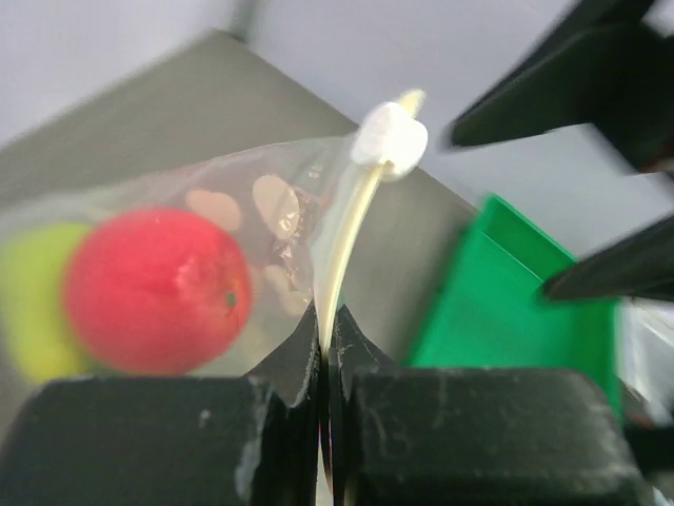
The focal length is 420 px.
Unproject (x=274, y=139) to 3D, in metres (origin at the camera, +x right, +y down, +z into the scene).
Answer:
(-0.085, -0.154, 0.551)

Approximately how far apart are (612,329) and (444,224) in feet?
0.882

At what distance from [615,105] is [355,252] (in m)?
0.347

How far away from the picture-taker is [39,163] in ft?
1.299

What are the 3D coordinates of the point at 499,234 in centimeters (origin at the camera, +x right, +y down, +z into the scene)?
(24.6, -3.1, 62.6)

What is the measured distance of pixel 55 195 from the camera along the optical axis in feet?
1.269

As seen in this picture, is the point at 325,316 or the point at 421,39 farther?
the point at 421,39

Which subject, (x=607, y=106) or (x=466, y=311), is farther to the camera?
(x=466, y=311)

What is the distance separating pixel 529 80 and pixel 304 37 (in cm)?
55.4

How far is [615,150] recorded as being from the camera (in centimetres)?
19.2

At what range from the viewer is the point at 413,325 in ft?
1.612

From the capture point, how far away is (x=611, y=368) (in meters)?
0.519

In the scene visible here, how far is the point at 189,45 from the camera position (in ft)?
1.877

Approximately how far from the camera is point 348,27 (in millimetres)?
605

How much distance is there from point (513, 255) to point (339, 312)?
574 mm

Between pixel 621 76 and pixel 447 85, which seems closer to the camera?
pixel 621 76

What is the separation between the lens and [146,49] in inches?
19.46

